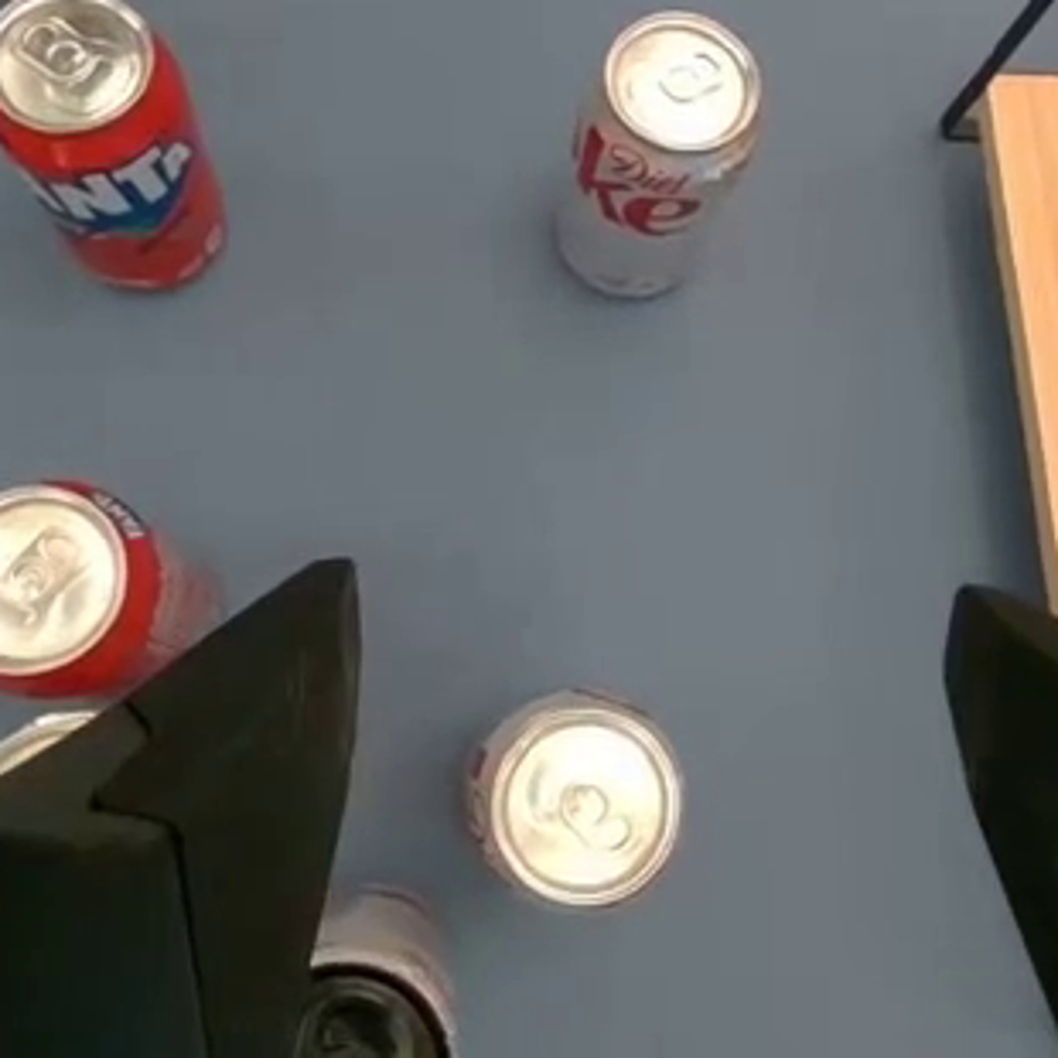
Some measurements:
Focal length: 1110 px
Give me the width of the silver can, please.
It measures about 6.3 centimeters.
